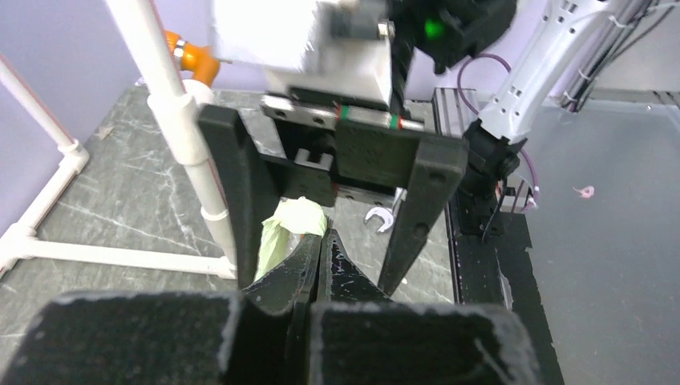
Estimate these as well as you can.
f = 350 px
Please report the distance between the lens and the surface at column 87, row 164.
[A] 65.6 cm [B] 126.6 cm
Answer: [A] 65.6 cm
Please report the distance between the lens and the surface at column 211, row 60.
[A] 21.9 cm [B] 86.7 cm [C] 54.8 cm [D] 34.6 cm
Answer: [D] 34.6 cm
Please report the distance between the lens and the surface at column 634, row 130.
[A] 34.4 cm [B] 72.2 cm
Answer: [B] 72.2 cm
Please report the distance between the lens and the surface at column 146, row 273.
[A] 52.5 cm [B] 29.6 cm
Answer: [A] 52.5 cm
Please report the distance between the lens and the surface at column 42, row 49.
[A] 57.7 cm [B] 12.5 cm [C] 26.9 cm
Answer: [A] 57.7 cm
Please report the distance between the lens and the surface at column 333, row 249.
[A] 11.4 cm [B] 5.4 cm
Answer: [A] 11.4 cm
